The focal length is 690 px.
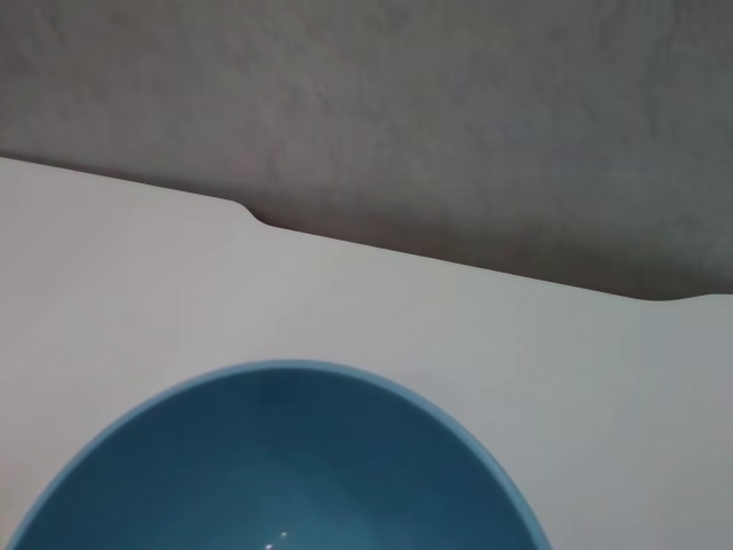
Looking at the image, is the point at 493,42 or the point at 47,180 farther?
the point at 47,180

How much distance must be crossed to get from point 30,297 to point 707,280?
1.674ft

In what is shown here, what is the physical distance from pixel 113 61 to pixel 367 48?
25.6cm

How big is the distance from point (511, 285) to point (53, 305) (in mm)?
354

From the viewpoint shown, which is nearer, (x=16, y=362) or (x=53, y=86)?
(x=16, y=362)

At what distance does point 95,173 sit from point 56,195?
0.179 feet

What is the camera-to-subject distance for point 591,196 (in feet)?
1.577

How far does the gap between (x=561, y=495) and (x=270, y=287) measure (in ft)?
0.873

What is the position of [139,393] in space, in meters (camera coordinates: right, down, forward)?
(-0.155, 0.077, 0.461)

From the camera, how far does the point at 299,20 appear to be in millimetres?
501

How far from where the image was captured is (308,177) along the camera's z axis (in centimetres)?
58.9

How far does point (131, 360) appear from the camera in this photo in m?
0.487

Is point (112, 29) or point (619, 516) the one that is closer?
point (619, 516)

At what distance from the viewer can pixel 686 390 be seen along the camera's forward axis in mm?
410

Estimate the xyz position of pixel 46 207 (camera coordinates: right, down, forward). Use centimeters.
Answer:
(-31.4, -6.6, 67.0)

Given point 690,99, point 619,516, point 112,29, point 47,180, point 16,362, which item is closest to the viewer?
point 619,516

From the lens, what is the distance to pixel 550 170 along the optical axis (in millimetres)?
482

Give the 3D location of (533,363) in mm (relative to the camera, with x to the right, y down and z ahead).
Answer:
(101, 55, 440)

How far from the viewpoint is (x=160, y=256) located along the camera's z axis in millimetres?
583

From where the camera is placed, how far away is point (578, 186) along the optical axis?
480 mm

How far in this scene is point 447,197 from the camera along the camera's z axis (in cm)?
53.6

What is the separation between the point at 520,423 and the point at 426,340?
0.090 meters

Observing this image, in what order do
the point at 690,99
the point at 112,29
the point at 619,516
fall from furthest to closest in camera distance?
1. the point at 112,29
2. the point at 690,99
3. the point at 619,516
